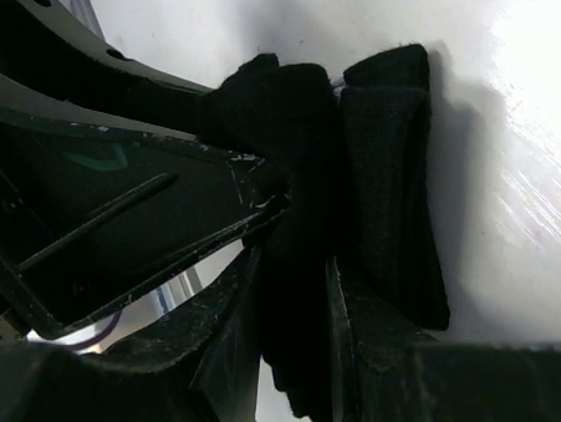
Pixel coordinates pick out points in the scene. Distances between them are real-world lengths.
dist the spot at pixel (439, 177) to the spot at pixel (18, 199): 10.6 cm
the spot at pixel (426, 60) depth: 10.4 cm
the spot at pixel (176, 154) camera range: 12.0 cm
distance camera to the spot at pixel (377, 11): 11.5 cm
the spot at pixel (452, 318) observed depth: 11.2 cm
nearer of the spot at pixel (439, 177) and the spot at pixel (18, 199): the spot at pixel (439, 177)
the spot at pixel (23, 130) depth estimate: 12.3 cm
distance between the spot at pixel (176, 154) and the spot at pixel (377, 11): 6.0 cm
